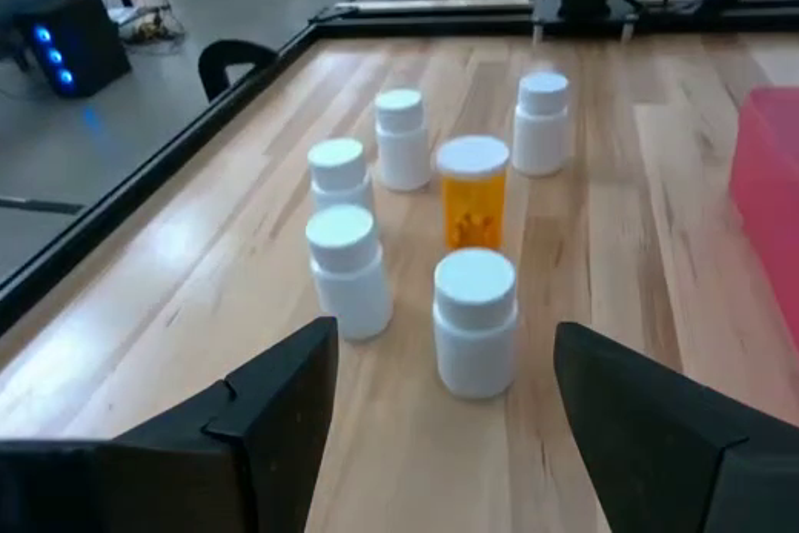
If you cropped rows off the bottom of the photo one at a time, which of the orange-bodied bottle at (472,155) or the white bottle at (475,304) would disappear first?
the white bottle
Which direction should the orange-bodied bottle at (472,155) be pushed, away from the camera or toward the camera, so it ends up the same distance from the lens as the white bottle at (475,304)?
toward the camera
